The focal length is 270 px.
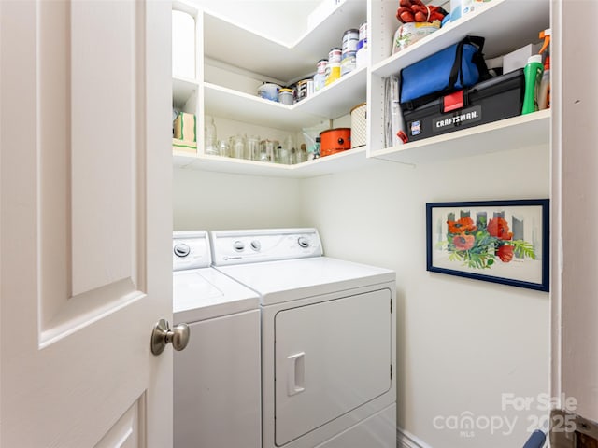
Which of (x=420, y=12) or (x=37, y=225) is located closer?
(x=37, y=225)

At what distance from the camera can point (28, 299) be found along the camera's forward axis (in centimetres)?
33

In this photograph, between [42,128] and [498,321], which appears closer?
[42,128]

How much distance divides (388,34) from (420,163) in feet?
2.09

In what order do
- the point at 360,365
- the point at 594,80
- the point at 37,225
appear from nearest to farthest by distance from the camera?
1. the point at 594,80
2. the point at 37,225
3. the point at 360,365

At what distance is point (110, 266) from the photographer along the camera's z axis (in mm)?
494

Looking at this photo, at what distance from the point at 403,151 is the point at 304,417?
1191 millimetres

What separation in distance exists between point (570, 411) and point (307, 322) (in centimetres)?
89

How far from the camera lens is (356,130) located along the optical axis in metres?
1.47

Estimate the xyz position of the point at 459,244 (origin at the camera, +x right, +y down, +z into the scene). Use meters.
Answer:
(0.75, 0.09, 1.26)

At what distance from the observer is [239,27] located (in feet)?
5.03

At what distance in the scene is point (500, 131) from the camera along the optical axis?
0.89 meters

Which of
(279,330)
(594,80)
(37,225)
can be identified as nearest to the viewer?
(594,80)

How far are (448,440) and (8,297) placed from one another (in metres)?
1.79

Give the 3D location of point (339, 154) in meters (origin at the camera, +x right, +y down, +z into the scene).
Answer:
(0.22, -0.37, 1.46)

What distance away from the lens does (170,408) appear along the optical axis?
686 mm

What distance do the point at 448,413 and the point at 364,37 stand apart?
1929 millimetres

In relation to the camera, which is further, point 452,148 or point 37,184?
point 452,148

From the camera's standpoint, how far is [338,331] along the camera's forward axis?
1.22 meters

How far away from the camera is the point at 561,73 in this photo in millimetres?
318

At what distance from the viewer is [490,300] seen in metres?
1.20

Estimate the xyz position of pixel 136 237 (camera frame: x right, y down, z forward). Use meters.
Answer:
(-0.34, 0.03, 0.57)

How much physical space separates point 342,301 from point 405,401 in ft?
2.64
